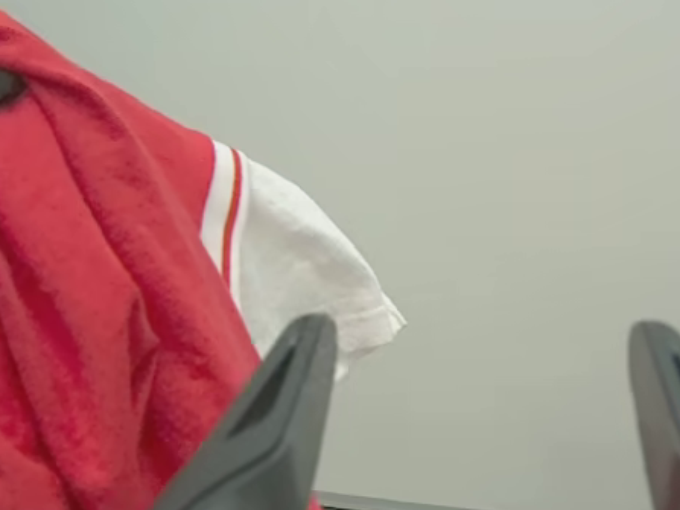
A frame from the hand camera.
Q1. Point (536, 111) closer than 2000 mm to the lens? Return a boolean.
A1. true

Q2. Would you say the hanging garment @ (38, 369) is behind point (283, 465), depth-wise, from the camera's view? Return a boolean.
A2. true

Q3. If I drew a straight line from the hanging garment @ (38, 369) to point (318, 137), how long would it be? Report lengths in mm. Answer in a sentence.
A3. Measured point to point, the hanging garment @ (38, 369) and point (318, 137) are 602 mm apart.

